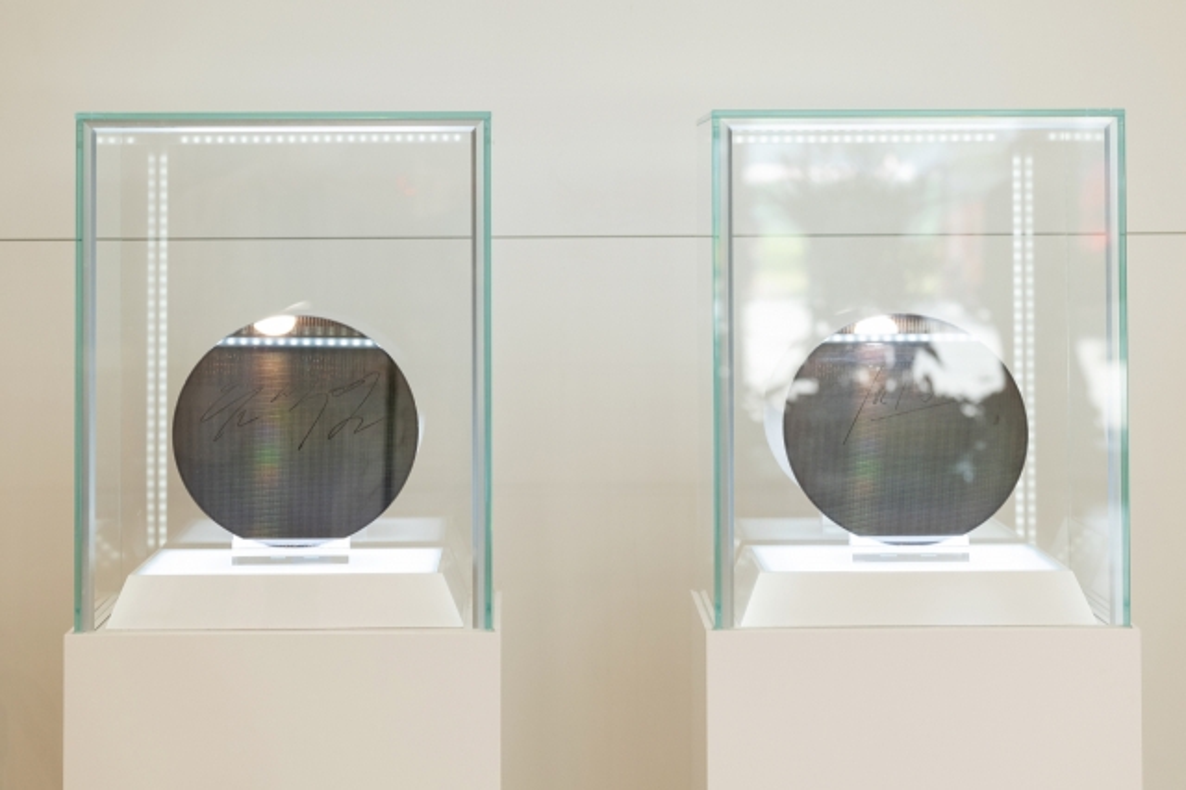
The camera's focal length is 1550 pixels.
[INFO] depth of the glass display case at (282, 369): 1.99 m
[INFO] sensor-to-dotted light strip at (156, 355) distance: 1.99 m
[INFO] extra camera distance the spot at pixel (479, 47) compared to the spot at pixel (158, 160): 0.62 m
